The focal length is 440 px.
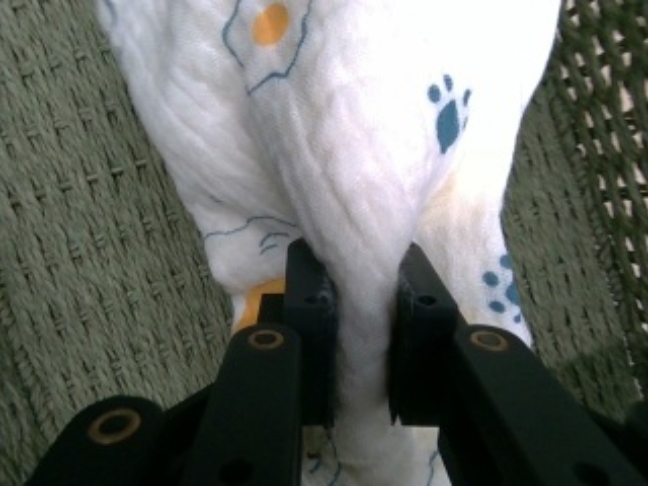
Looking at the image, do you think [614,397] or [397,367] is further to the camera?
[614,397]

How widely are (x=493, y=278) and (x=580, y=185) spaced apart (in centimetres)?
11.9

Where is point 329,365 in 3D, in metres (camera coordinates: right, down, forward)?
(0.001, 0.023, 0.082)

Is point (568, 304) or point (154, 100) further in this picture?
point (568, 304)

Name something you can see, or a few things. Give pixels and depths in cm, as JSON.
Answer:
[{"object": "white cloth", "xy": [349, 152], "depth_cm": 8.1}]

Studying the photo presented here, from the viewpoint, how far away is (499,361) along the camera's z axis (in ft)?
0.225

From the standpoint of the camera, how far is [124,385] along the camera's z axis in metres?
0.181

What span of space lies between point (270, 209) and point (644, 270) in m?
0.165

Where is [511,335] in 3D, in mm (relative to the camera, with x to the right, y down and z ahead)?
(32, 16, 76)

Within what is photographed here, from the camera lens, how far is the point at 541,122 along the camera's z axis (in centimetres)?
19.9

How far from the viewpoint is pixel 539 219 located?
199mm

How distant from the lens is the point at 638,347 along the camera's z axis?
198mm

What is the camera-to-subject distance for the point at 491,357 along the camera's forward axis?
6.9 cm

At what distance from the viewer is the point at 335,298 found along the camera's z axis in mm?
86

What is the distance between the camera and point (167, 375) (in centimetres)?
18.3

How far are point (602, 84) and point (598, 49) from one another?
0.50 inches

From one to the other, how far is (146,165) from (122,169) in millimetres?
10

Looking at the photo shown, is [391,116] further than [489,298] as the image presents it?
No
